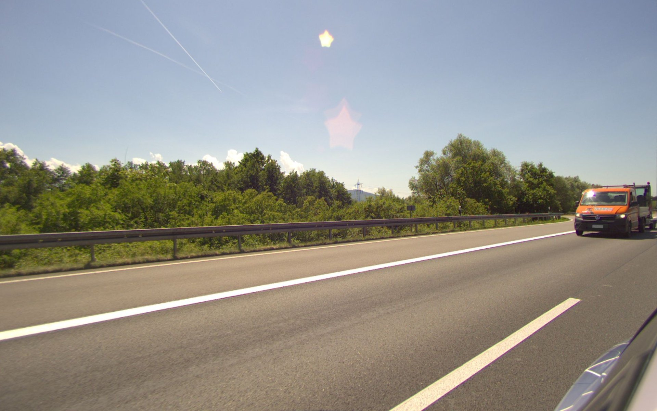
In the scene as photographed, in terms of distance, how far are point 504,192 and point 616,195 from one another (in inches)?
789

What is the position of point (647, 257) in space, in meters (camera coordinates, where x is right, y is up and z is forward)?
(8.75, -1.46, 9.18)

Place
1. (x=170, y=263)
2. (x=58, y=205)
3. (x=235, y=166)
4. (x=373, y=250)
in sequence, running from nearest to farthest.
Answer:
1. (x=170, y=263)
2. (x=373, y=250)
3. (x=58, y=205)
4. (x=235, y=166)

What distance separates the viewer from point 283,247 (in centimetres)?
1144

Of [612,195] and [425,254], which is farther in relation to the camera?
[612,195]

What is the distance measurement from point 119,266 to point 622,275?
36.3 feet

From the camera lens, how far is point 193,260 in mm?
8882

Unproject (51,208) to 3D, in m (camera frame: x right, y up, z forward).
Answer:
(-10.12, -0.24, 12.63)

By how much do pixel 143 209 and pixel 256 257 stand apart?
9.09 metres

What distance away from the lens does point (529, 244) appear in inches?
480

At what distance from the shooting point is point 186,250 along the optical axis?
9.90 meters

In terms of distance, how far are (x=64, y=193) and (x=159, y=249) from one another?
20.7ft

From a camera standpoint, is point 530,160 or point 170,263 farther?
point 530,160

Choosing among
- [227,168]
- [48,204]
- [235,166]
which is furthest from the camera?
[235,166]

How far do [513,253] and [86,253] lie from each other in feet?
40.9

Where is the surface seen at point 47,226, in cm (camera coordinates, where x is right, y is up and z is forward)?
(-1031, -89, 1266)

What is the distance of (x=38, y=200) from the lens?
45.4 feet

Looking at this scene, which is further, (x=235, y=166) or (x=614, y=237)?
(x=235, y=166)

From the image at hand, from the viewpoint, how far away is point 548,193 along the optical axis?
40152 mm

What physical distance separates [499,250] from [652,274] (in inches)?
145

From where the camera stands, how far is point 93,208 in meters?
12.5

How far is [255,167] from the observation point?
225ft

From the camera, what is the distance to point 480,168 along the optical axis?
38967 millimetres
